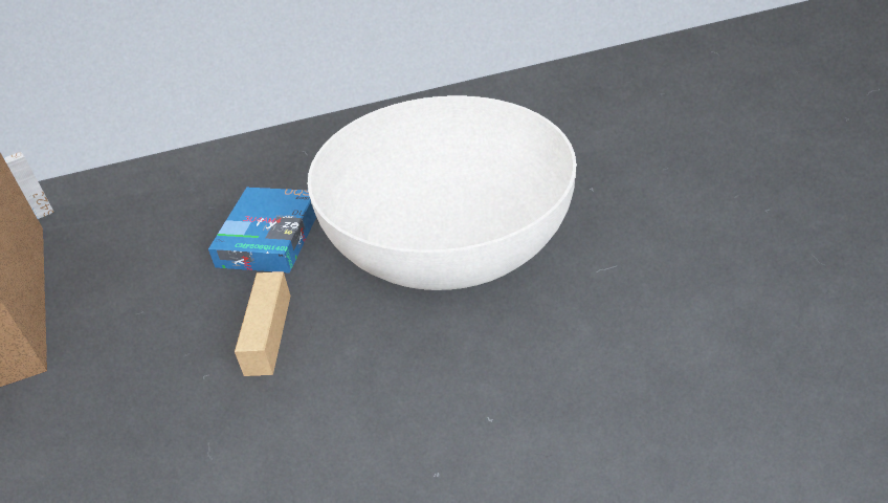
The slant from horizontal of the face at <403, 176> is 45 deg.
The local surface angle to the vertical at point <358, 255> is 10 deg.
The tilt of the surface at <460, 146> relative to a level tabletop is 57 deg.
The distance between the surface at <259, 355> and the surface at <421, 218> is 15 cm.
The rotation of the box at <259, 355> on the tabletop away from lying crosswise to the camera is 90 deg.
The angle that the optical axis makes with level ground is 41 deg.
